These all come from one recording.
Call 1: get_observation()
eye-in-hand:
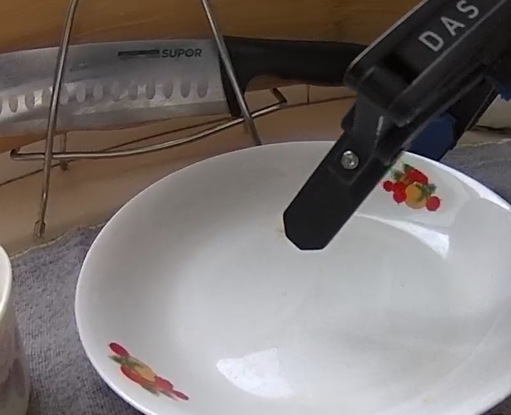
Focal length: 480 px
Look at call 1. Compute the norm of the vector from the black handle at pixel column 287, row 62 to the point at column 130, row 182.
about 12.4 cm
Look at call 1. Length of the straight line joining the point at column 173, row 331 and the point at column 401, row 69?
about 12.3 cm
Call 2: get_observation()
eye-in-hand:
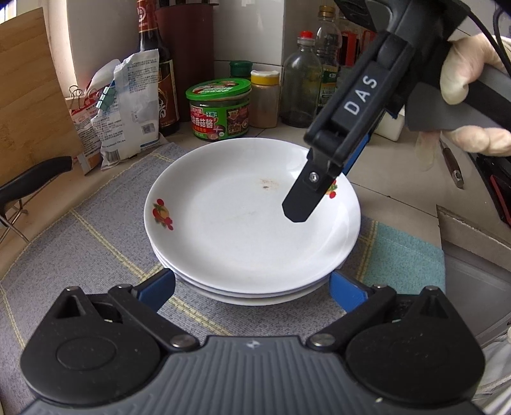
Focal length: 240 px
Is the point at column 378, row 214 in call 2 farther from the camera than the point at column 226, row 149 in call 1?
no
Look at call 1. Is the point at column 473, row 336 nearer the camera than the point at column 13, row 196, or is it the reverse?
the point at column 473, row 336
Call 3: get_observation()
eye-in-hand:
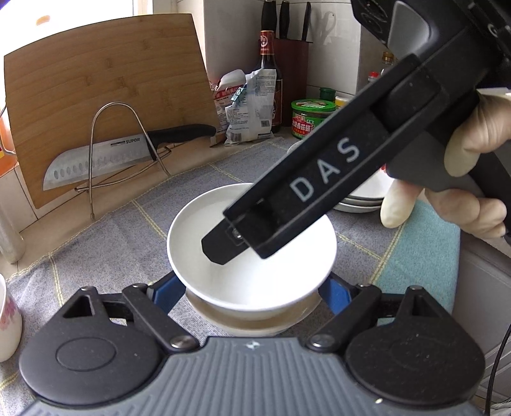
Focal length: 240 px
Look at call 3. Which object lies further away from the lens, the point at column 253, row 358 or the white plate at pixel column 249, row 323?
the white plate at pixel column 249, row 323
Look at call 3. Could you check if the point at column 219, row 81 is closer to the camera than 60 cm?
yes
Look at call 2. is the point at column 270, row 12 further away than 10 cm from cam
yes
